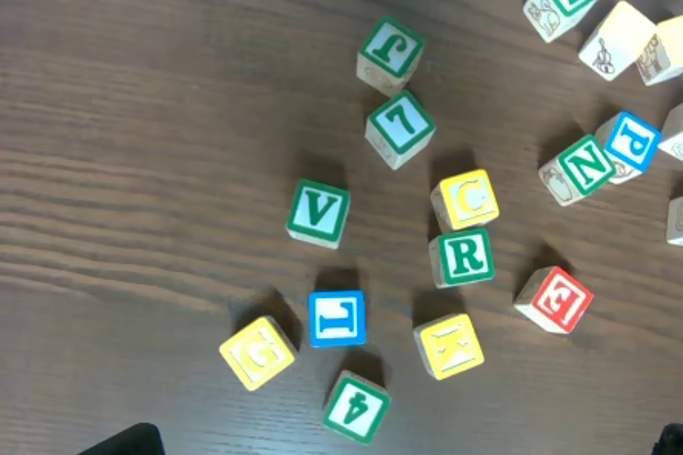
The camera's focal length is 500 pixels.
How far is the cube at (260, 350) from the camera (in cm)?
25.8
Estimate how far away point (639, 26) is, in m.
0.313
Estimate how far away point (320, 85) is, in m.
0.316
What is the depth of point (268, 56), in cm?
31.4
